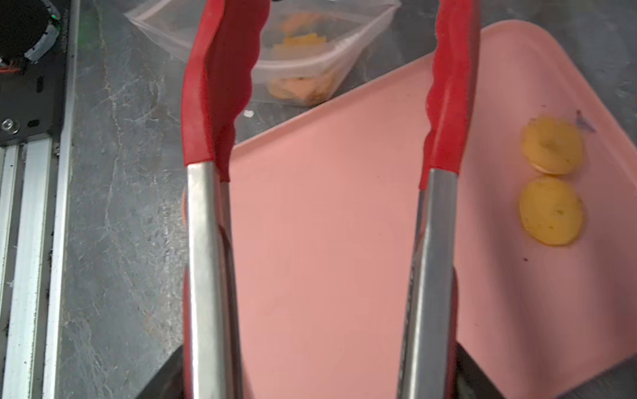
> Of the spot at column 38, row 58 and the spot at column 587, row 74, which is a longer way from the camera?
I'd go with the spot at column 38, row 58.
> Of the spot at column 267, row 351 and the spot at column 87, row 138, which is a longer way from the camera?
I'd go with the spot at column 87, row 138.
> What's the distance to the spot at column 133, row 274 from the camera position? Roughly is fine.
Roughly 0.30 m.
